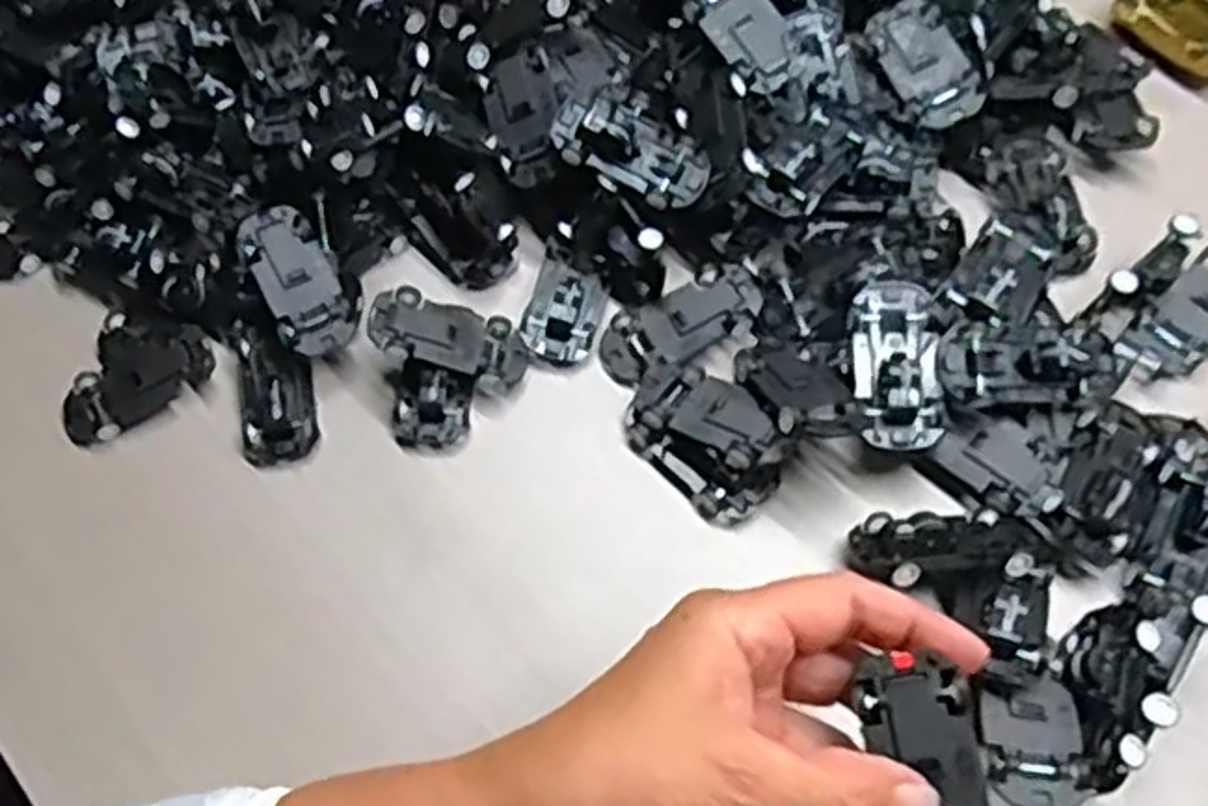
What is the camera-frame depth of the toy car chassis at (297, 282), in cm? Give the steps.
Opposite edges: (262, 210), (338, 353)
True size across the line of sight ≈ 6.6 cm
Size in the image = √((338 − 262)² + (353 − 210)²) = 162 px
Focal length ≈ 1060 px
Depth = focal length × true size ÷ size in the image = 1060 × 6.6 ÷ 162 = 43.2 cm
